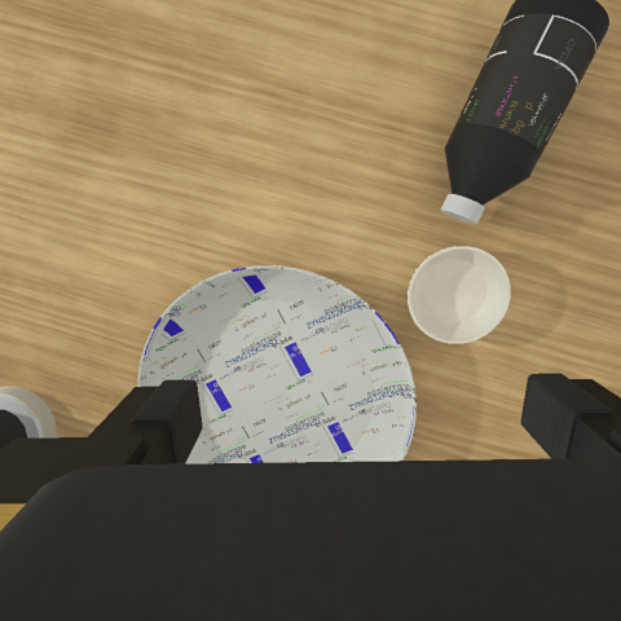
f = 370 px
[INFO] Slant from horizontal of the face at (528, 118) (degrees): 9
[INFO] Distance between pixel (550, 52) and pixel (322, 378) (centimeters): 30.2
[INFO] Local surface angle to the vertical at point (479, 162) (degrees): 50
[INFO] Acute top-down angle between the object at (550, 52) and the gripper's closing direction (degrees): 66
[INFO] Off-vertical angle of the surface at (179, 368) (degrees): 70
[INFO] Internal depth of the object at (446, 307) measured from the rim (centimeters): 2.1
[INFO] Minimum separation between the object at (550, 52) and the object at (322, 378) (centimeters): 9.5
